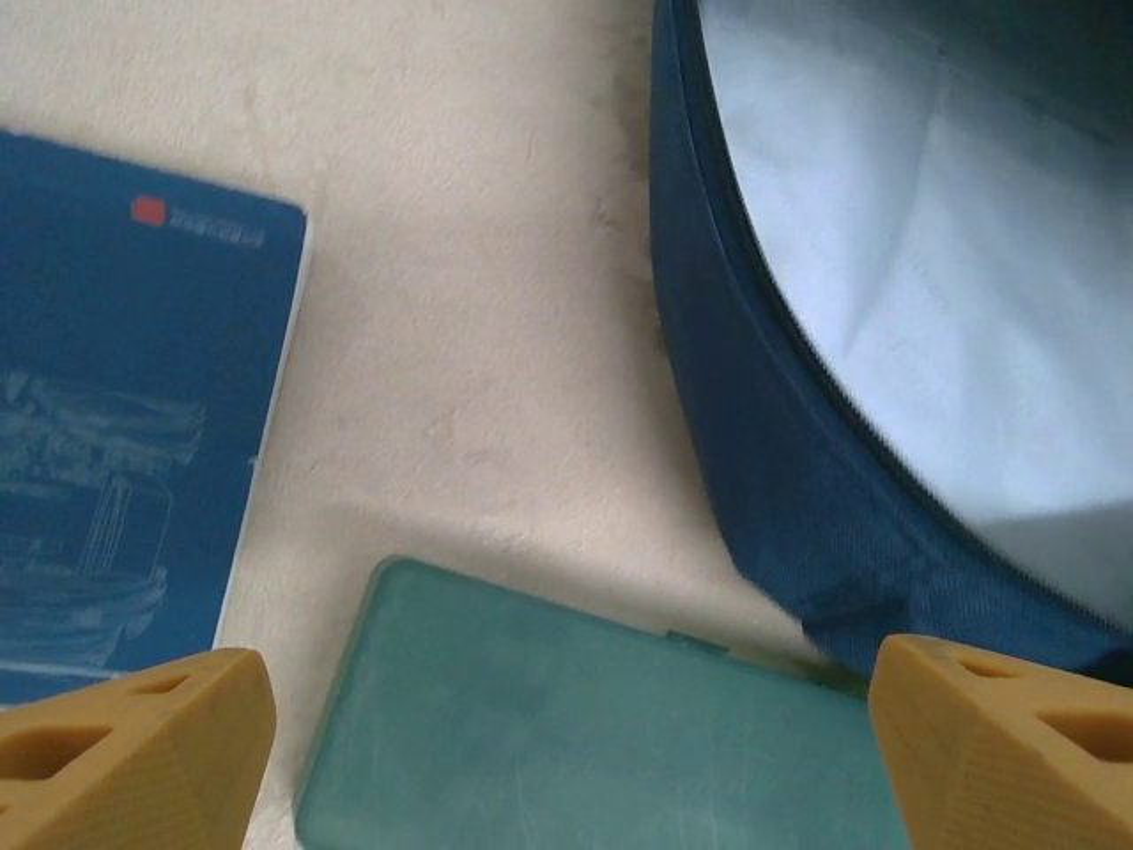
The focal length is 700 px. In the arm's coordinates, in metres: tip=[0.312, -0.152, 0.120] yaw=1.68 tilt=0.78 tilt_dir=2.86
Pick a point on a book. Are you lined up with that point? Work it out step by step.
Book: at (124, 445)
Where the gripper would land if lowered straight down: (458, 647)
Error right in the picture ≈ -0.078 m
Error up in the picture ≈ 0.047 m
Picture right, in the arm's axes = (cos(yaw), sin(yaw)) = (cos(1.68), sin(1.68)) = (-0.109, 0.994)
Picture up, in the arm's axes = (-sin(yaw), cos(yaw)) = (-0.994, -0.109)
Move = error right × picture right + error up × picture up = -0.078 × (-0.109, 0.994) + 0.047 × (-0.994, -0.109) = (-0.038, -0.083) m
Goal = tip + move = (0.312, -0.152) + (-0.038, -0.083) = (0.274, -0.235) m
Length of the move = √((-0.038)² + (-0.083)²) = 0.091 m
Lined up (within 0.02 m)? 0.091 ≥ 0.02, so no
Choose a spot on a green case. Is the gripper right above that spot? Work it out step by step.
Green case: at (585, 726)
Where the gripper would land if lowered straight down: (458, 647)
Error right in the picture ≈ 0.033 m
Error up in the picture ≈ -0.019 m
Picture right, in the arm's axes = (cos(yaw), sin(yaw)) = (cos(1.68), sin(1.68)) = (-0.109, 0.994)
Picture up, in the arm's axes = (-sin(yaw), cos(yaw)) = (-0.994, -0.109)
Move = error right × picture right + error up × picture up = 0.033 × (-0.109, 0.994) + (-0.019) × (-0.994, -0.109) = (0.015, 0.035) m
Goal = tip + move = (0.312, -0.152) + (0.015, 0.035) = (0.327, -0.117) m
Length of the move = √(0.015² + 0.035²) = 0.038 m
Lined up (within 0.02 m)? 0.038 ≥ 0.02, so no
